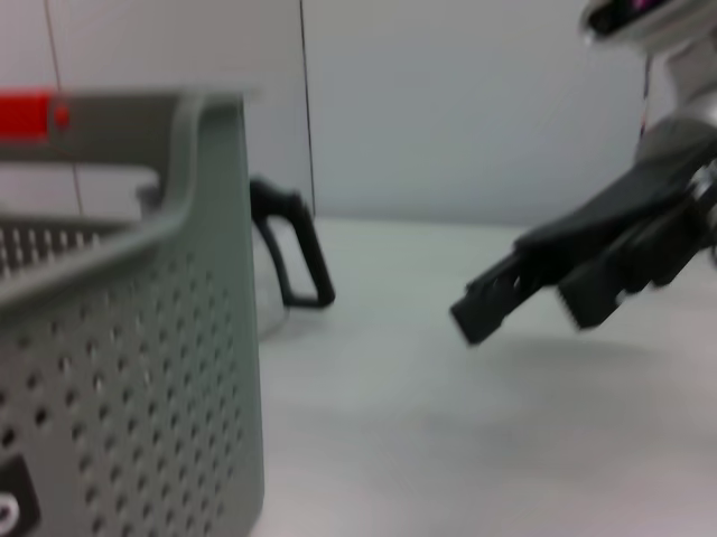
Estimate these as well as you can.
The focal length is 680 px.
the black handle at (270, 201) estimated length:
9.9 cm
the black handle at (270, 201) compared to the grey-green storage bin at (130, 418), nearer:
the grey-green storage bin
